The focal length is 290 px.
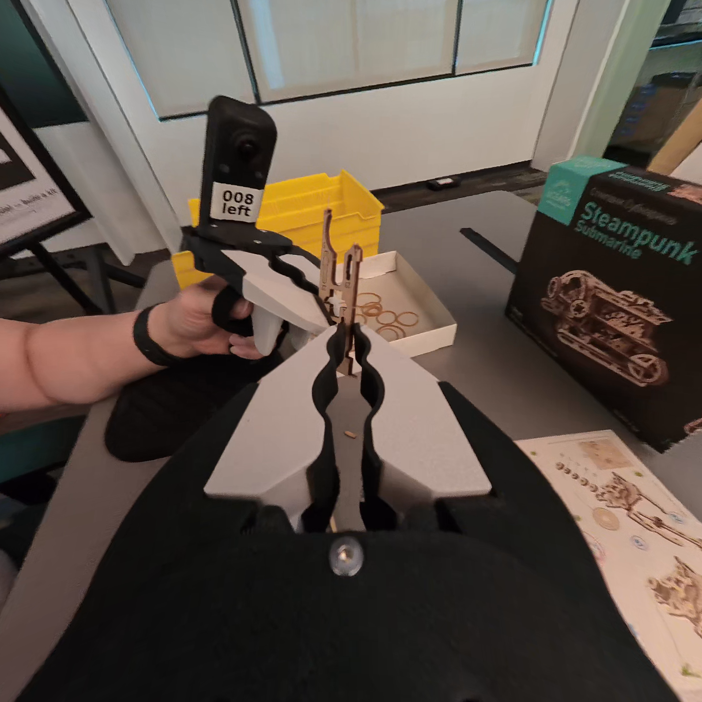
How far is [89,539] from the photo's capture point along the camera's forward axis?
241 mm

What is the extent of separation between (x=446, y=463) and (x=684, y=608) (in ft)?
0.761

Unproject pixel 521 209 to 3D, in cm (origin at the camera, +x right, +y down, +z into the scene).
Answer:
(33.8, -28.0, 58.3)

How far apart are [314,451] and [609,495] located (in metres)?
0.261

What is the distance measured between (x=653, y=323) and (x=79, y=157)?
2857 mm

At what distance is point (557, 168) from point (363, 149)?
8.896ft

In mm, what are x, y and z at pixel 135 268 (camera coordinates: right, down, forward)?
(-1603, -614, 2194)

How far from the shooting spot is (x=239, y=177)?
222 millimetres

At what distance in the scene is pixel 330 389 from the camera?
107 mm

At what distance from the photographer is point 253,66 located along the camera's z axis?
6.670 ft

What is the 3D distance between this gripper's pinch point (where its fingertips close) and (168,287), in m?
0.485

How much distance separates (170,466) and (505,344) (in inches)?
13.98

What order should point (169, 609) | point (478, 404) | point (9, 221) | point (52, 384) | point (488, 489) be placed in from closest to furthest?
point (169, 609), point (488, 489), point (478, 404), point (52, 384), point (9, 221)

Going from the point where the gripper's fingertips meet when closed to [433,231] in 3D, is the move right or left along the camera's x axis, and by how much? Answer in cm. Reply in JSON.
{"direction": "right", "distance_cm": 15.7}

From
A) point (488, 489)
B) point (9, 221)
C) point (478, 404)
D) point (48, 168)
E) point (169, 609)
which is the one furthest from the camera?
point (48, 168)

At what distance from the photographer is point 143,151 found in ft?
6.968

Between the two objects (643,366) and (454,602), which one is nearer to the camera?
(454,602)

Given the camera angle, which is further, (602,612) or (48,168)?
(48,168)

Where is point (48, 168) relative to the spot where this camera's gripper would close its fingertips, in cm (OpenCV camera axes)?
(-60.9, -35.6, 44.1)

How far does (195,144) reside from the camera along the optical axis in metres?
2.174

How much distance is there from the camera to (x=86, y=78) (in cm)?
166.4

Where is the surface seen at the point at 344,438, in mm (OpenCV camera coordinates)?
(-6, 84, 283)

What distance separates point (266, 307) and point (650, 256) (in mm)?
263

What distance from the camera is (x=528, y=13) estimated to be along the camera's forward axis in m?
2.215

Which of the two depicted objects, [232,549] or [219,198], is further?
[219,198]

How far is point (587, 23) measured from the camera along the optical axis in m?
2.174

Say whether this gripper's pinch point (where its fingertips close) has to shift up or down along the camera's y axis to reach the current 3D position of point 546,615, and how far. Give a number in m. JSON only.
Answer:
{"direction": "down", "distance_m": 0.052}
